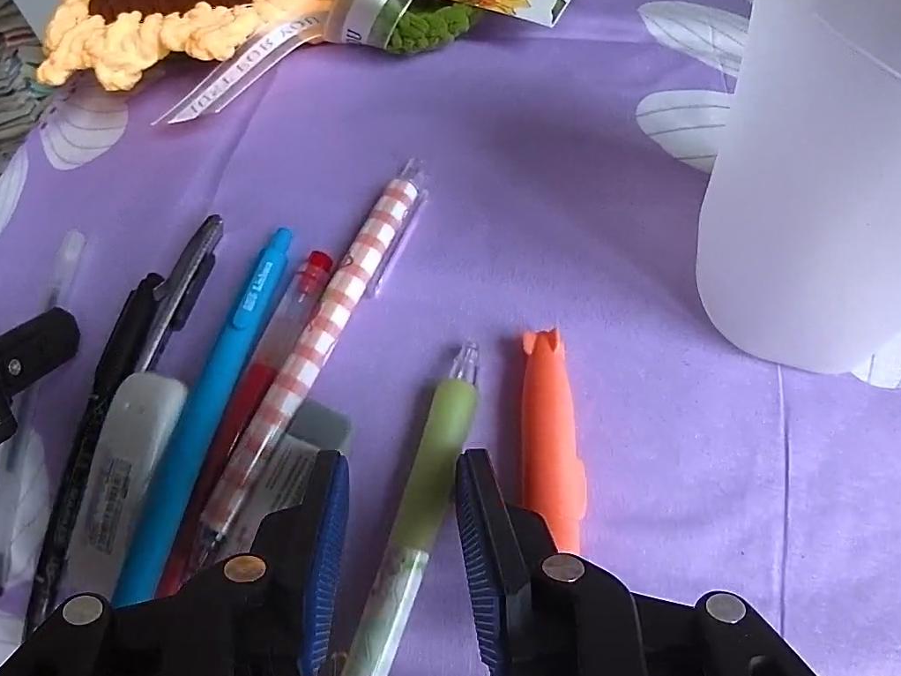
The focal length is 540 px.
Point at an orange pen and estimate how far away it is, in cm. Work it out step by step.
Location: (549, 420)
Edge pixels: (520, 441), (577, 441)
Size in pixels = 577 − 520 = 57 px
Actual size ≈ 1.3 cm
Distance from the camera = focal length × actual size ÷ size in pixels = 540 × 1.3 ÷ 57 = 12.3 cm
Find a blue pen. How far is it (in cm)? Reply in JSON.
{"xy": [221, 394], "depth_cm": 14.2}
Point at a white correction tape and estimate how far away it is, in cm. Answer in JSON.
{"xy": [124, 455], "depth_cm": 13.1}
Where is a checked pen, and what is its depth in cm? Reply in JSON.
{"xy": [336, 314], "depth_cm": 15.0}
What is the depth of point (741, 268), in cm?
10.9
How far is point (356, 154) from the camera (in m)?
0.190
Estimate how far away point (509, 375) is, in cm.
14.0
